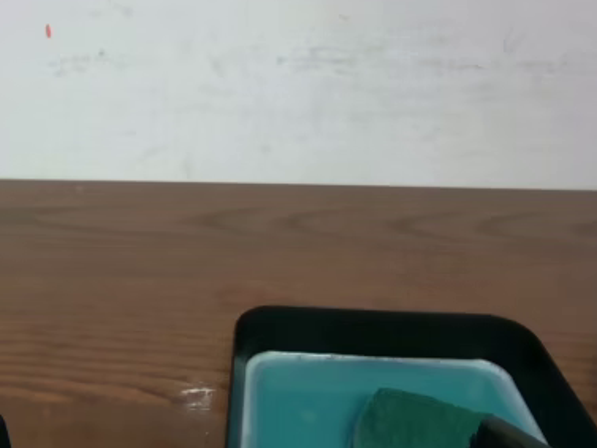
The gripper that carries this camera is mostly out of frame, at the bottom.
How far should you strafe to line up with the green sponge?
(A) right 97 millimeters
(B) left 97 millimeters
(A)
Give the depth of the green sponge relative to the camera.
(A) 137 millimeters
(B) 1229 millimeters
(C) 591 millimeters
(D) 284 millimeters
(D)
